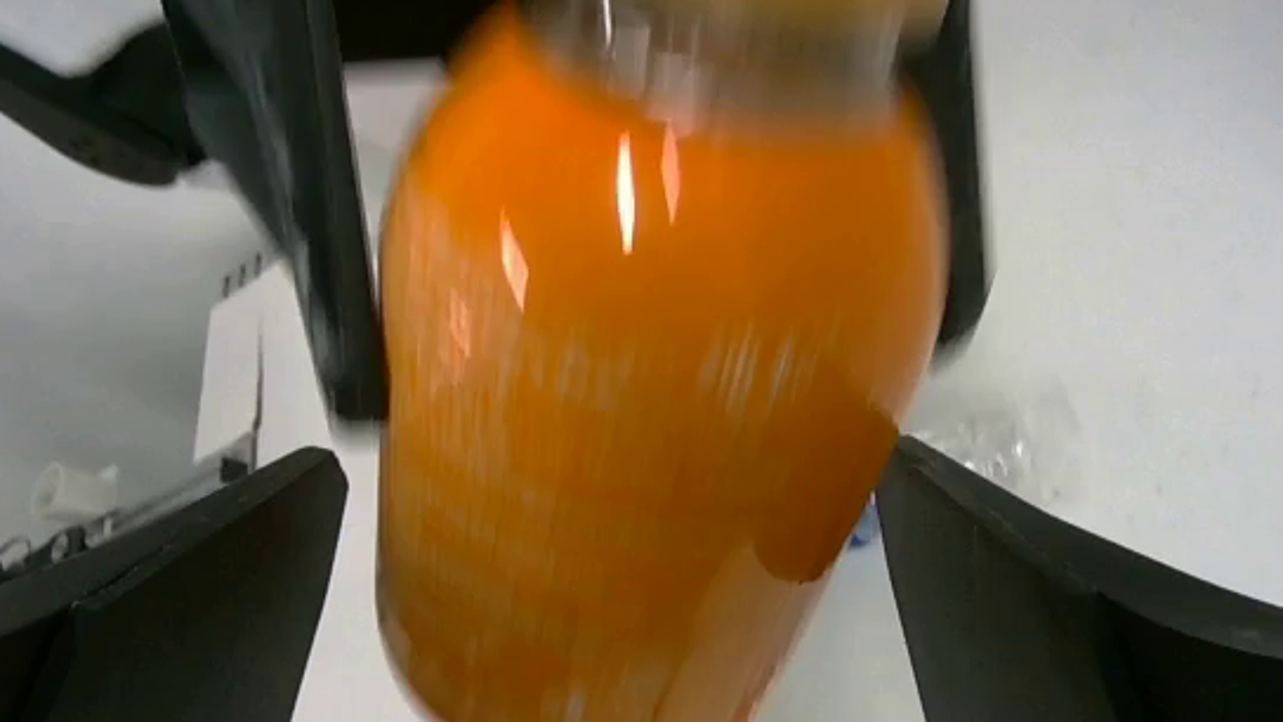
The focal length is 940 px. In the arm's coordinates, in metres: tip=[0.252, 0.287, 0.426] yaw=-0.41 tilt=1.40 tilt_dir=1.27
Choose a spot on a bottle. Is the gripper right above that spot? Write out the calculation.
Bottle: at (663, 230)
Where the gripper would land: (1084, 710)
Error right in the image ≈ 0.044 m (as if seen from straight overhead; perspective puts the point's pixel left of the landing spot)
Error up in the image ≈ -0.003 m
Image right, in the arm's axes = (cos(yaw), sin(yaw)) = (cos(-0.41), sin(-0.41)) = (0.917, -0.399)
Image up, in the arm's axes = (-sin(yaw), cos(yaw)) = (0.399, 0.917)
Move = error right × image right + error up × image up = 0.044 × (0.917, -0.399) + (-0.003) × (0.399, 0.917) = (0.039, -0.020) m
Target = tip + move = (0.252, 0.287) + (0.039, -0.020) = (0.291, 0.267) m
Distance to move = √(0.039² + (-0.020)²) = 0.044 m
Lined up (within 0.02 m)? 0.044 ≥ 0.02, so no
